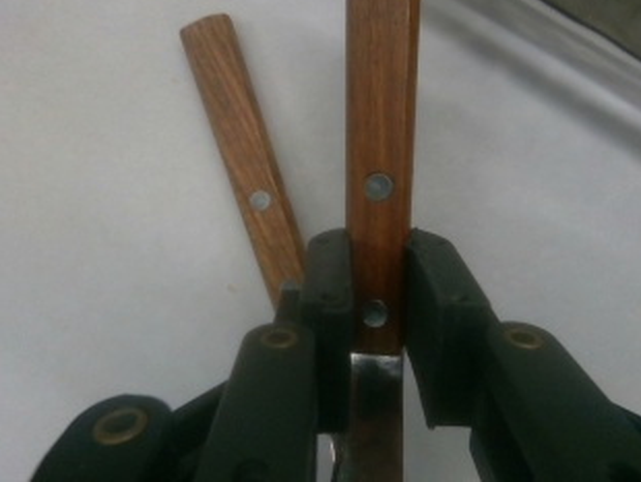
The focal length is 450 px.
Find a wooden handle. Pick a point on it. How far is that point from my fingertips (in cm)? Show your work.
Where the fingertips would meet: at (372, 260), depth ~ 11.2 cm
Wooden handle: at (379, 121), depth ~ 7.9 cm
Forward = object depth - fingertip depth = 7.9 - 11.2 = -3.3 cm
Right of the fingertips ~ -0.1 cm
Down from the fingertips ~ -2.6 cm
Straight-line distance = sqrt(forward**2 + right**2 + down**2) = sqrt((-3.3)**2 + (-0.1)**2 + (-2.6)**2) = 4.2 cm
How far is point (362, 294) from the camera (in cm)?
8.6
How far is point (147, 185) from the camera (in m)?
0.146
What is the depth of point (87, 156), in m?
0.147
